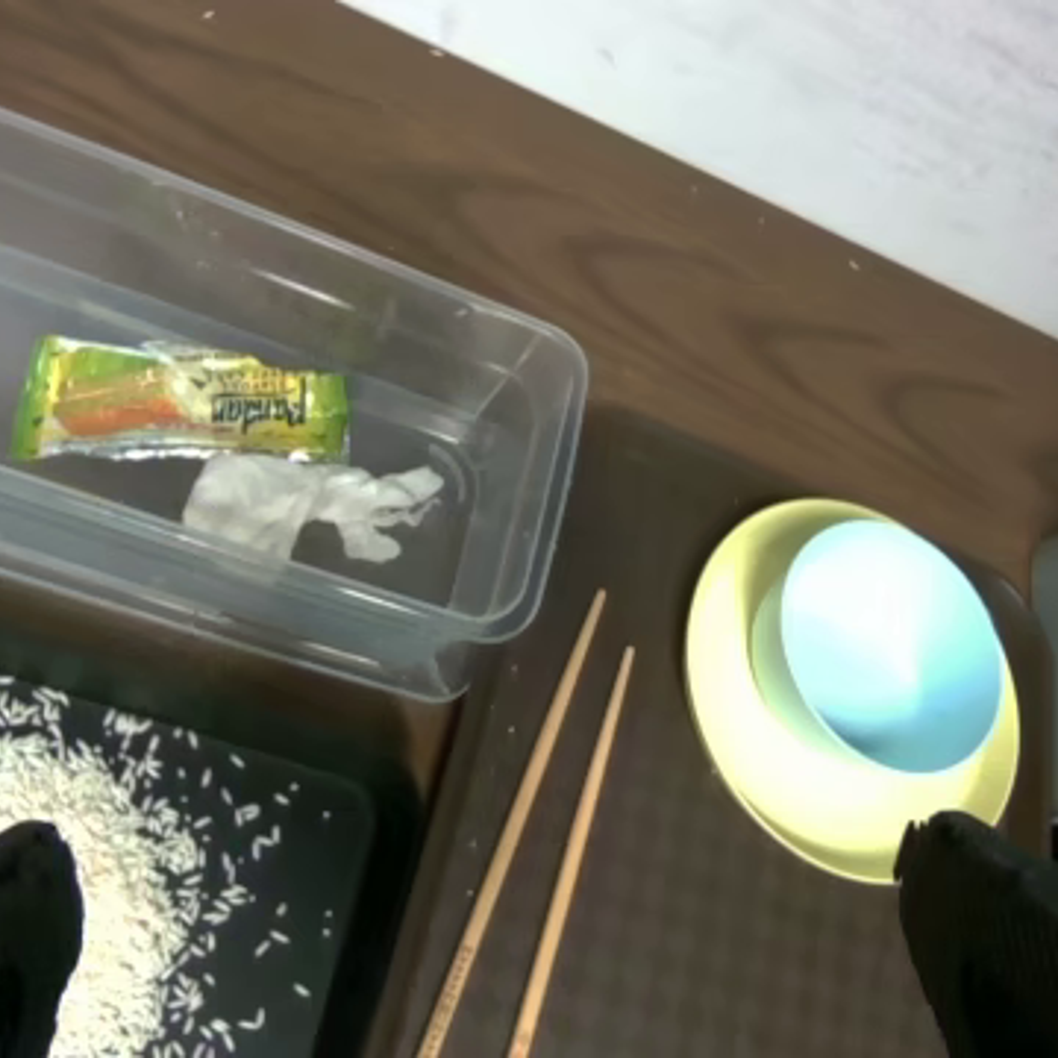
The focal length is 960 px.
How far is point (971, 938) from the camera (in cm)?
8.9
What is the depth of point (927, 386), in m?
0.573
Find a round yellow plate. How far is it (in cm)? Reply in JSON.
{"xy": [839, 806], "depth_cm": 44.9}
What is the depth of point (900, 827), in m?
0.454
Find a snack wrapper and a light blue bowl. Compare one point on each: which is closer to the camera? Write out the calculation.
Snack wrapper: pixel (160, 398), depth ≈ 40.9 cm
Light blue bowl: pixel (891, 636), depth ≈ 47.7 cm
Comparison: 40.9 < 47.7
Answer: snack wrapper
